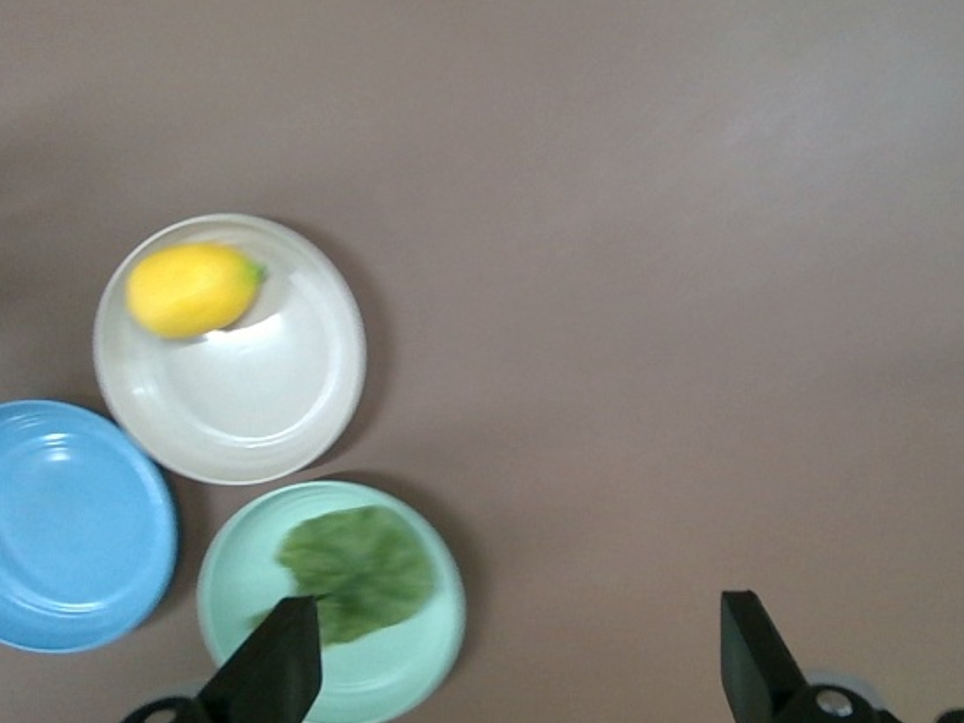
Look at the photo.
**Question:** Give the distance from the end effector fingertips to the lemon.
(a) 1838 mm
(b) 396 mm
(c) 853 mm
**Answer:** b

